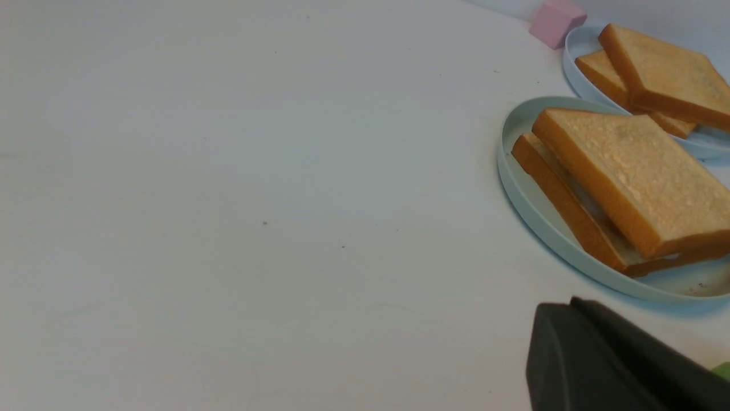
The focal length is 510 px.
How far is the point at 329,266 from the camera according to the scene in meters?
0.255

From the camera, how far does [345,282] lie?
0.251m

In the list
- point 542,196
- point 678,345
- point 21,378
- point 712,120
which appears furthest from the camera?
point 712,120

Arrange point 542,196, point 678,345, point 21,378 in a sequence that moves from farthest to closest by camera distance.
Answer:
point 542,196 → point 678,345 → point 21,378

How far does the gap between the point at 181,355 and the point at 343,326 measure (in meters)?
0.069

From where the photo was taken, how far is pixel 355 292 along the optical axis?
0.817 ft

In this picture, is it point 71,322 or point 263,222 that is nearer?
point 71,322

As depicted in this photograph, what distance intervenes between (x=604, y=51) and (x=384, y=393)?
16.16 inches

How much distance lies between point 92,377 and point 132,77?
0.190 meters

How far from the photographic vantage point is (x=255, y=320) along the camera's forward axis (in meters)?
0.224

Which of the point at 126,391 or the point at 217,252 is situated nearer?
the point at 126,391

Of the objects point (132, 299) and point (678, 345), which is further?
point (678, 345)

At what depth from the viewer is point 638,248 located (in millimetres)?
278

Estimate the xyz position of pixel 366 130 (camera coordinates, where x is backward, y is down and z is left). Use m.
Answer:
(-0.339, -0.054, 0.001)

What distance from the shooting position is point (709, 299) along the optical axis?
0.939 ft

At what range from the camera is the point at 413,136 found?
348mm

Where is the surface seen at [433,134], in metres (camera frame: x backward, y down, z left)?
(-0.357, -0.054, -0.045)

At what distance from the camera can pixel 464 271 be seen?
278mm

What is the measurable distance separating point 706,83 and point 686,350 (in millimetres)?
294

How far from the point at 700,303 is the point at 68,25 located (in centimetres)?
42.9

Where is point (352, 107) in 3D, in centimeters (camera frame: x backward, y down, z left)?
(-35.2, -7.2, 1.1)

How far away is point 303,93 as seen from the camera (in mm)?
347

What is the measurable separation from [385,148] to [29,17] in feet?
0.779
